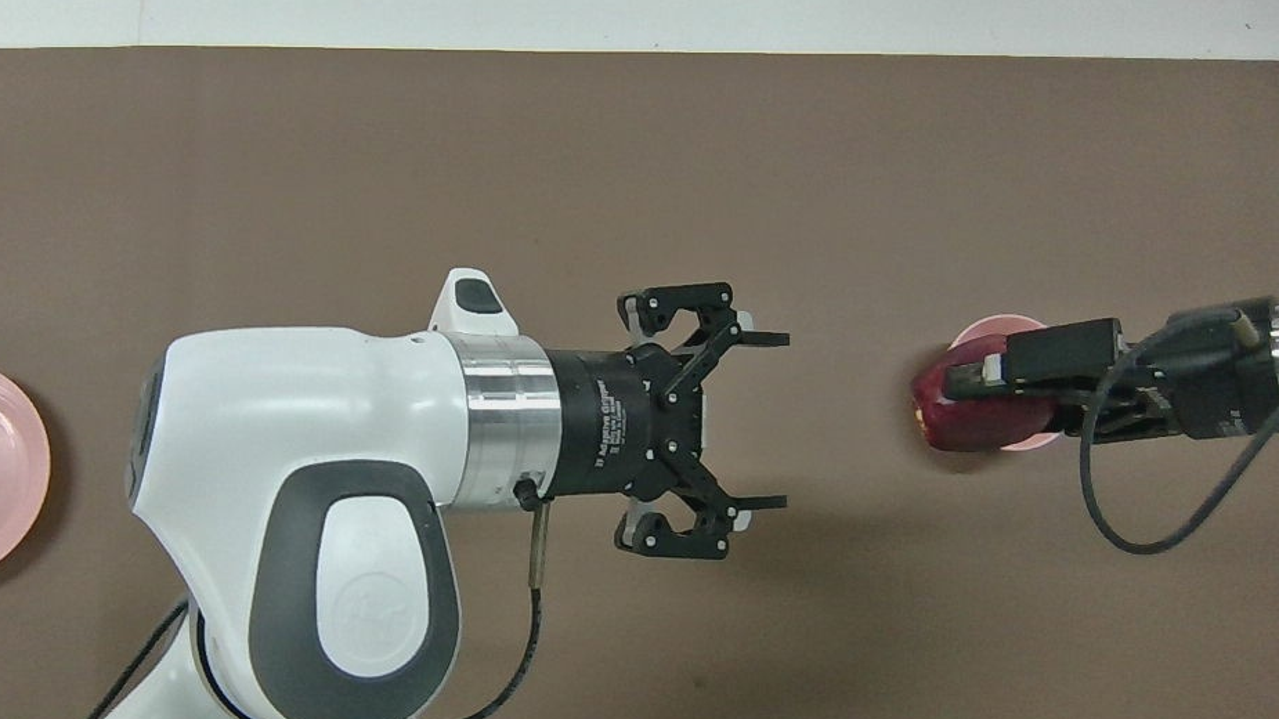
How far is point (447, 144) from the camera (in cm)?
92.3
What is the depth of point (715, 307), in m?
0.521
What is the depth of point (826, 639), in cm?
85.8
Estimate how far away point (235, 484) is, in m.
0.374
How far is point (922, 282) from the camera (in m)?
0.898
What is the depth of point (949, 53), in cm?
93.4
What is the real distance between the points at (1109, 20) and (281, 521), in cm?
98.4
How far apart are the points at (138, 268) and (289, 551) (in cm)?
62.3
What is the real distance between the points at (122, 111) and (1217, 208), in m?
1.067
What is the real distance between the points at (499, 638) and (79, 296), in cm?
50.5
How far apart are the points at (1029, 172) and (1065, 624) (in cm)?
43.1
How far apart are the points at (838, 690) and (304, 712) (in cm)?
61.8
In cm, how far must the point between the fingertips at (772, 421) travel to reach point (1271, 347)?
25.4
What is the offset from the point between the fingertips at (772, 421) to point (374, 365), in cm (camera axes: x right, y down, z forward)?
-20.8, -2.4, -15.4
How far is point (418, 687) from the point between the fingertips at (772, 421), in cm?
28.0
